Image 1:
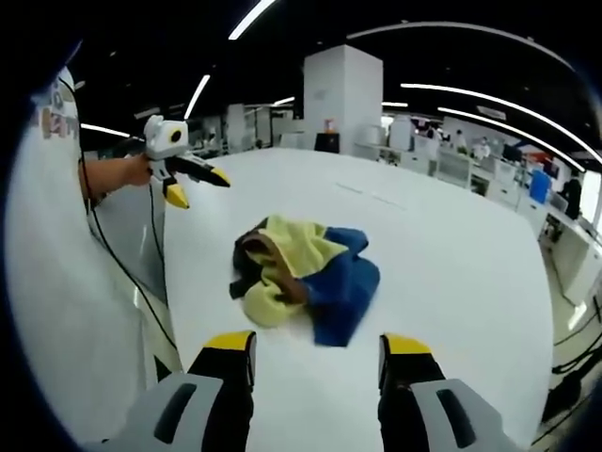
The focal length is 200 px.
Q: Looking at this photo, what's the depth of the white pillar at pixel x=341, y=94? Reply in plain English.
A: The camera is separated from the white pillar at pixel x=341, y=94 by 2390 mm.
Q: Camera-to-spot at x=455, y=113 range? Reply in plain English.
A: The spot at x=455, y=113 lies at roughly 3928 mm from the camera.
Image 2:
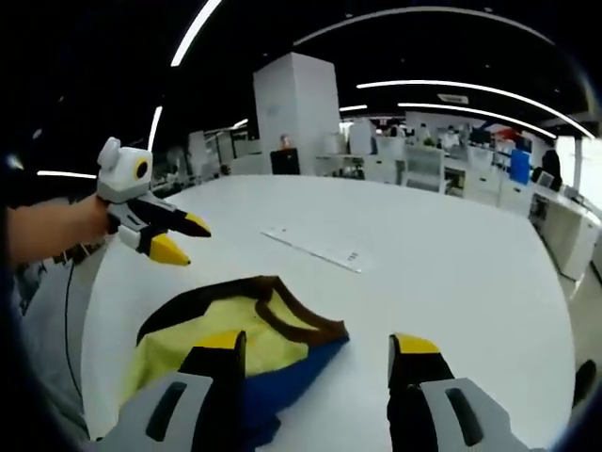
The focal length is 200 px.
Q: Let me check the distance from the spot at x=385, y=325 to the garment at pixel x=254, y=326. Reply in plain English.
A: From the spot at x=385, y=325 to the garment at pixel x=254, y=326 it is 164 mm.
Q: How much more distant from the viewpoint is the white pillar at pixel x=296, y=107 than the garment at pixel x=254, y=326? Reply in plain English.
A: The distance from the camera to the white pillar at pixel x=296, y=107 minus the distance to the garment at pixel x=254, y=326 comes out to 2119 mm.
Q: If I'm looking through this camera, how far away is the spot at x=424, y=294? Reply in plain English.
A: In this image, the depth of the spot at x=424, y=294 is roughly 254 mm.
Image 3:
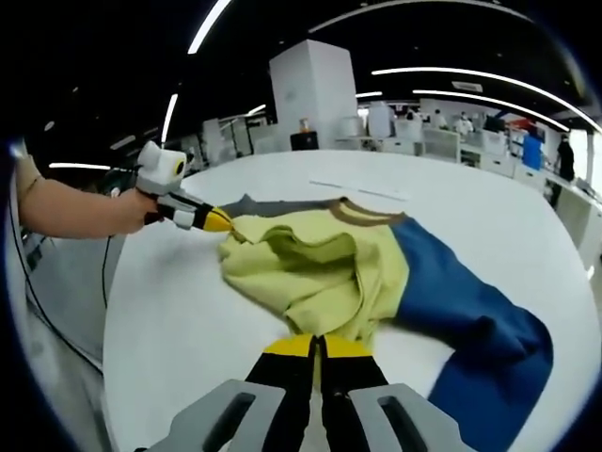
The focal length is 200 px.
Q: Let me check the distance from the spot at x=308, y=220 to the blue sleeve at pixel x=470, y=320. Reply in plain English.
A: The distance of the spot at x=308, y=220 from the blue sleeve at pixel x=470, y=320 is about 262 mm.
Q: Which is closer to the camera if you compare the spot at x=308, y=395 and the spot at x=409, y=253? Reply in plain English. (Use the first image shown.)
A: Between the spot at x=308, y=395 and the spot at x=409, y=253, the lens is nearest to the spot at x=308, y=395.
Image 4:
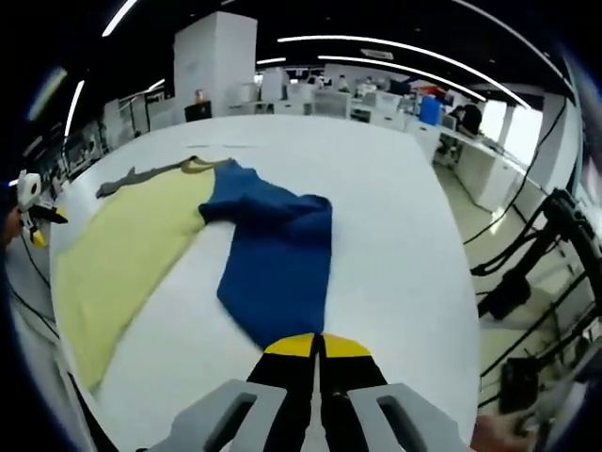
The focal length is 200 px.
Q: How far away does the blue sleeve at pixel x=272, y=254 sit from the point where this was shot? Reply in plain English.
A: The blue sleeve at pixel x=272, y=254 lies at roughly 184 mm from the camera.
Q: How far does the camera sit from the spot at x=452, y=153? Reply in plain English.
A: In this image, the depth of the spot at x=452, y=153 is roughly 2628 mm.
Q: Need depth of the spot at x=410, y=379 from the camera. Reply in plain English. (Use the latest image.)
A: The spot at x=410, y=379 lies at roughly 106 mm from the camera.
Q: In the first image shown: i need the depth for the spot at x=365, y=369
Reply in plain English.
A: The camera's distance to the spot at x=365, y=369 comes out to 162 mm.
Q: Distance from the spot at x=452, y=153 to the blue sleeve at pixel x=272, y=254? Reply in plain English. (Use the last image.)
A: The Euclidean distance from the blue sleeve at pixel x=272, y=254 to the spot at x=452, y=153 measures 3862 mm.
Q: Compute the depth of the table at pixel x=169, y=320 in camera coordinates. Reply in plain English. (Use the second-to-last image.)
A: The depth at the table at pixel x=169, y=320 is 171 mm.
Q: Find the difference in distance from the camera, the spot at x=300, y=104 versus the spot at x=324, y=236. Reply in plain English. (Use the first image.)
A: Relative to the spot at x=324, y=236, the spot at x=300, y=104 is further back by 2819 mm.
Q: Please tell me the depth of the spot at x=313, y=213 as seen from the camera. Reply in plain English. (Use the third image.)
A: From where the picture was taken, the spot at x=313, y=213 is about 342 mm away.
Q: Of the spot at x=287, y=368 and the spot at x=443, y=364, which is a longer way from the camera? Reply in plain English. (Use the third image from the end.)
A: In terms of distance to the camera, between the spot at x=287, y=368 and the spot at x=443, y=364 the larger belongs to the spot at x=287, y=368.
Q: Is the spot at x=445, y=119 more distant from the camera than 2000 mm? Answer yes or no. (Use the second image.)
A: yes
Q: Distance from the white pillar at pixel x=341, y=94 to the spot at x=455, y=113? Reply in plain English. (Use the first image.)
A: Measured in 3D, the distance from the spot at x=455, y=113 to the white pillar at pixel x=341, y=94 is 4568 mm.
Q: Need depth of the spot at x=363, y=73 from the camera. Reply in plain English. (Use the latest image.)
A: The distance from the camera to the spot at x=363, y=73 is 4348 mm.
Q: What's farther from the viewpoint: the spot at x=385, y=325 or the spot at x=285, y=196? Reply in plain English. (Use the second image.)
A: Of the pair the spot at x=385, y=325 and the spot at x=285, y=196, the one farther out is the spot at x=285, y=196.
